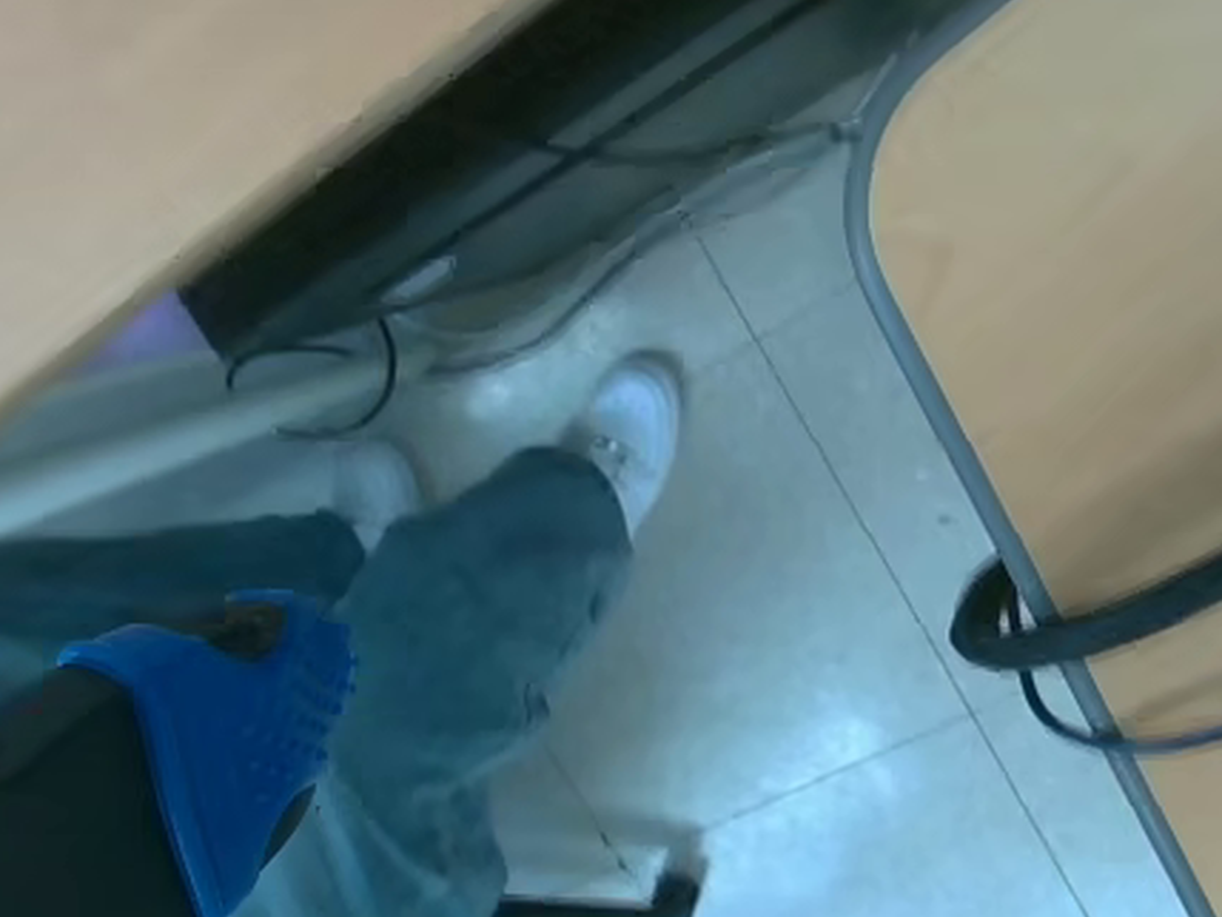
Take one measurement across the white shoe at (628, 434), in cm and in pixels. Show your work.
Physical size ~ 9.9 cm
Edges: (587, 407), (670, 462)
Size in pixels = sqrt((670 - 587)**2 + (462 - 407)**2) = 100 px
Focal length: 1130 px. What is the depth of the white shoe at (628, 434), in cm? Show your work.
Depth = focal length * physical size / size in pixels = 1130 * 9.9 / 100 = 111.9 cm
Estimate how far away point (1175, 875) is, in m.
0.405
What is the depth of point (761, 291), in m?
1.085
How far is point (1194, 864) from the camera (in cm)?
40.1
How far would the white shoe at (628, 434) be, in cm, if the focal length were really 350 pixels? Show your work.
Depth = focal length * physical size / size in pixels = 350 * 9.9 / 100 = 34.6 cm
